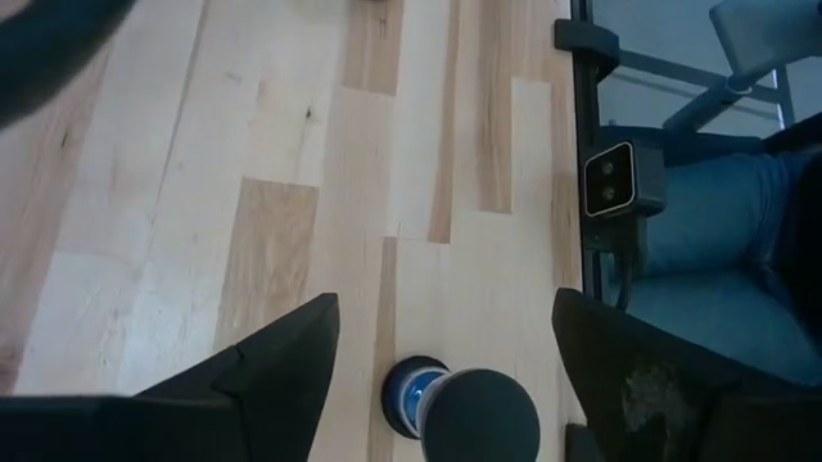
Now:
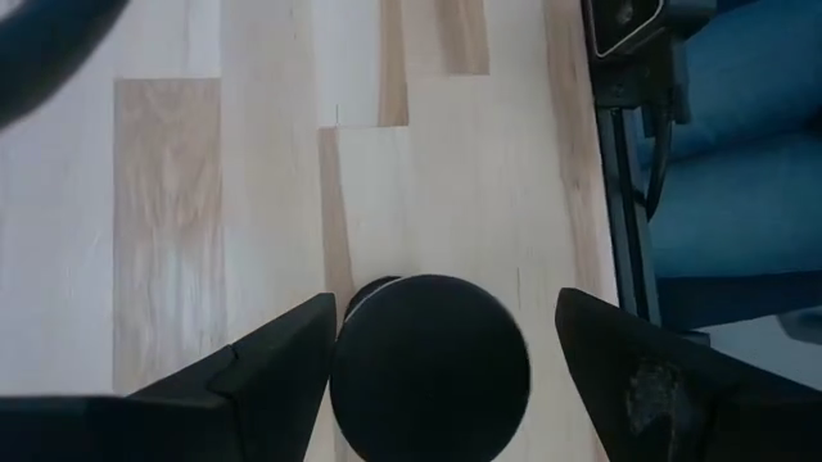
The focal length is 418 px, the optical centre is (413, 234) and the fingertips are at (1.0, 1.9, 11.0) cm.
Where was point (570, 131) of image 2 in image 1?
[562, 263]
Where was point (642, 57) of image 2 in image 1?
[617, 222]
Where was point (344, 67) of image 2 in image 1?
[409, 194]
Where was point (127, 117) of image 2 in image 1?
[247, 206]
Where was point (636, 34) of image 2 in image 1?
[614, 209]
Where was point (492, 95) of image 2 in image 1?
[510, 230]
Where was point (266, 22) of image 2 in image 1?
[358, 153]
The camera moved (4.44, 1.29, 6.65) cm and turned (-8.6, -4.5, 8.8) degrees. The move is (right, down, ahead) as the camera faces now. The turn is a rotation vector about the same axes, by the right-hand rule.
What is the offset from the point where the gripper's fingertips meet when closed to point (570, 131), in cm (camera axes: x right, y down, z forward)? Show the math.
In image 1: (562, 263)
Lens distortion: small
Without the rotation = (562, 263) rotated by (8.6, 4.5, -8.8) degrees = (599, 174)
Parallax in y = 174 − 131 = 43 px
Pixels from centre = 174 − 234 = -60 px
Depth = (focal length × move down − pixels from centre × move ahead) / parallax = (418 × 1.29 − (-60) × 6.65) / 43 = (539.22 − (-399)) / 43 = 938.22 / 43 = 21.8 cm
Right of the camera = (x − centre x) × depth / focal length = (570 − 413) × 21.8 / 418 = 8.2 cm
Down from the camera = (y − centre y) × depth / focal length = (131 − 234) × 21.8 / 418 = -5.4 cm
Offset = (right, down, depth) − fingertips = (8.2, -5.4, 21.8) − (1.0, 1.9, 11.0) = (7.2, -7.3, 10.8) cm
Is that point where the fingertips would close? no
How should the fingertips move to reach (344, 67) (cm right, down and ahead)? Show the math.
In image 1: (409, 194)
Lens distortion: small
Without the rotation = (409, 194) rotated by (8.6, 4.5, -8.8) degrees = (431, 128)
Parallax in x = 431 − 344 = 87 px
Pixels from centre = 431 − 413 = 18 px
Depth = (focal length × move right − pixels from centre × move ahead) / parallax = (418 × 4.44 − 18 × 6.65) / 87 = (1855.92 − 119.7) / 87 = 1736.22 / 87 = 20.0 cm
Right of the camera = (x − centre x) × depth / focal length = (344 − 413) × 20.0 / 418 = -3.3 cm
Down from the camera = (y − centre y) × depth / focal length = (67 − 234) × 20.0 / 418 = -8.0 cm
Offset = (right, down, depth) − fingertips = (-3.3, -8.0, 20.0) − (1.0, 1.9, 11.0) = (-4.3, -9.9, 9.0) cm
Is that point where the fingertips would close? no
